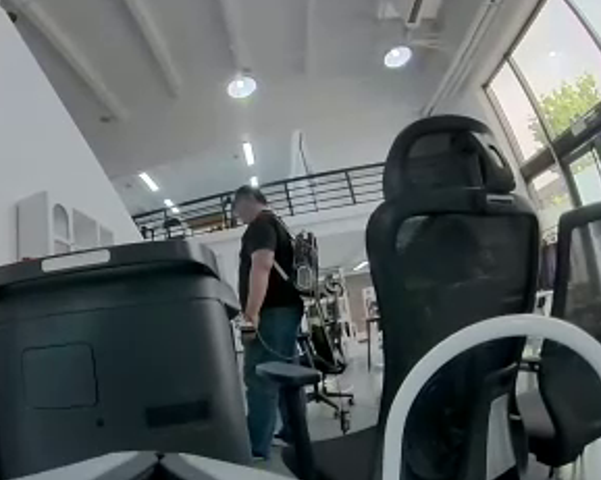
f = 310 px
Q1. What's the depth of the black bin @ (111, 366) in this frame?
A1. around 1.5 feet

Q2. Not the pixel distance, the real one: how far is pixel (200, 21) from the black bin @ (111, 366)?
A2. around 17.2 feet

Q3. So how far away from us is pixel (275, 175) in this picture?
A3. around 20.8 feet

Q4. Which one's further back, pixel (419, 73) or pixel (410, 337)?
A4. pixel (419, 73)

